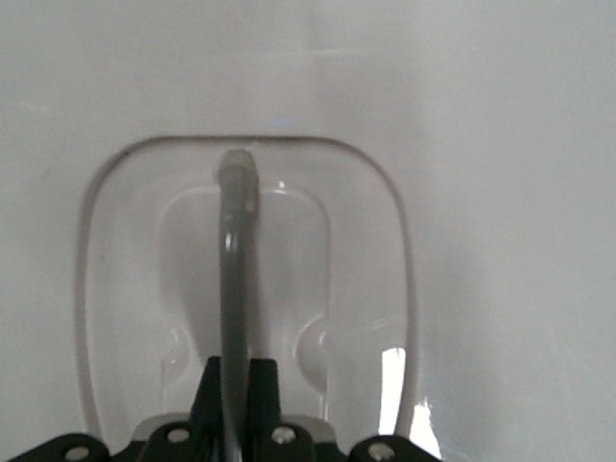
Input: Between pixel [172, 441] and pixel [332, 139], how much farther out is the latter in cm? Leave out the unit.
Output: 6.1
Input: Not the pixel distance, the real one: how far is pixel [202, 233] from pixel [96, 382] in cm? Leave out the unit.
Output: 5.8
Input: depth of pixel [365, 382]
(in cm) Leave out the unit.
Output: 18.1
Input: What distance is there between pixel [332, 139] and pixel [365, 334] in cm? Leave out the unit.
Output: 6.0
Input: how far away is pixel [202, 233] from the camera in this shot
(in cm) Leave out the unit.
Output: 17.3
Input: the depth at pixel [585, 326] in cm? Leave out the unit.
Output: 18.5
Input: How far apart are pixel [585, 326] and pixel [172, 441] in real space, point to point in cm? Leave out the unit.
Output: 13.2
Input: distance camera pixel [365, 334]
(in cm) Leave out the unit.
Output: 17.9
